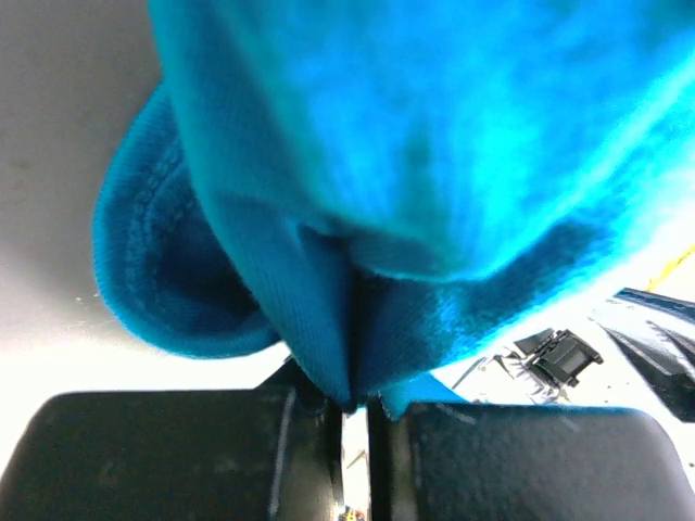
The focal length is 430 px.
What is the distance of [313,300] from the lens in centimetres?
8.1

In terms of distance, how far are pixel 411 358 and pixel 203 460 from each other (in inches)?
2.12

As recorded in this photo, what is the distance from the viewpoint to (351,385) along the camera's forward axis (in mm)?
84

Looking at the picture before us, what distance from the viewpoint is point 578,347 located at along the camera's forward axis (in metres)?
0.596

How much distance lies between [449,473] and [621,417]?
0.015m

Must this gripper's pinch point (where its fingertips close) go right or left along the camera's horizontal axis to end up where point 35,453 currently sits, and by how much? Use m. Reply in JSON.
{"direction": "left", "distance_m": 0.025}

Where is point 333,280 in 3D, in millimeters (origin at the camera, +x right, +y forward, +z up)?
(-4, 84, -4)

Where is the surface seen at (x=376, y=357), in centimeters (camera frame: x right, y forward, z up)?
(0.5, 8.3, -1.9)

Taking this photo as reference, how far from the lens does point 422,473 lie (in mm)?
31

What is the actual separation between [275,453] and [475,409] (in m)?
0.016

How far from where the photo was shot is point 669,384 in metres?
0.186

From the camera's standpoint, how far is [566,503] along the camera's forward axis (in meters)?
0.029

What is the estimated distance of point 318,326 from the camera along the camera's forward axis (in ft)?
0.269

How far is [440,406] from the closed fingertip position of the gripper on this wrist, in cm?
11.5

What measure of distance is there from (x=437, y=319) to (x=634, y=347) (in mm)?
160

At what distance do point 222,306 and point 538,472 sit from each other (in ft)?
0.249

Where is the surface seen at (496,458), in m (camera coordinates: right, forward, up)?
(0.010, 0.031, -0.014)

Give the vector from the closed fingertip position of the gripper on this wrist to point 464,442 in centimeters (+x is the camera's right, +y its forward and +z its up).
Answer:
(0.7, -11.8, 0.6)

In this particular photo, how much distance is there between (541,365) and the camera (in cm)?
60.6

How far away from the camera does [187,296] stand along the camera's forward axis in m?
0.090
